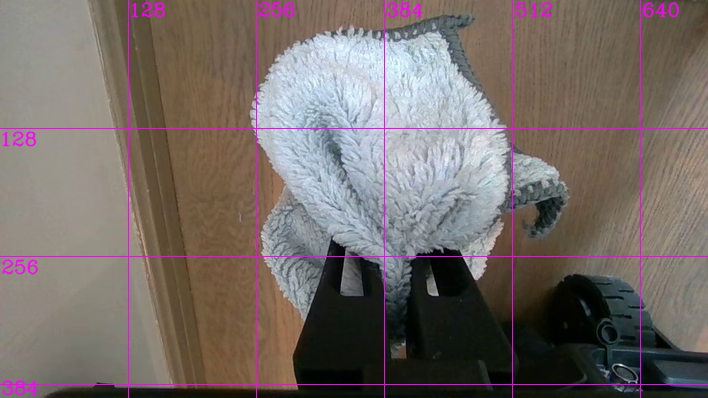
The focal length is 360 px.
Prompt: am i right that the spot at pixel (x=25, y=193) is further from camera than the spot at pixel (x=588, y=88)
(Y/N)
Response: N

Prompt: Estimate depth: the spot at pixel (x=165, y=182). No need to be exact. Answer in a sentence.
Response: From the viewpoint of this photo, the spot at pixel (x=165, y=182) is 47 cm away.

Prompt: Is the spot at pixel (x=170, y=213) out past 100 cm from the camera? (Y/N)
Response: N

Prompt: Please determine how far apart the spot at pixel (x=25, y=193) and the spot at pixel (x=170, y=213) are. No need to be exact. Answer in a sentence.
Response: The 3D distance between the spot at pixel (x=25, y=193) and the spot at pixel (x=170, y=213) comes to 20 cm.

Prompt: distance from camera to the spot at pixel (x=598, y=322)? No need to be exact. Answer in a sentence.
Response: The spot at pixel (x=598, y=322) is at a depth of 44 cm.

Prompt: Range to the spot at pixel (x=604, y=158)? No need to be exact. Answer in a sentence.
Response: The camera sees the spot at pixel (x=604, y=158) at a depth of 47 cm.

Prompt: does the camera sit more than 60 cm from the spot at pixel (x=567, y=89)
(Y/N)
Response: N

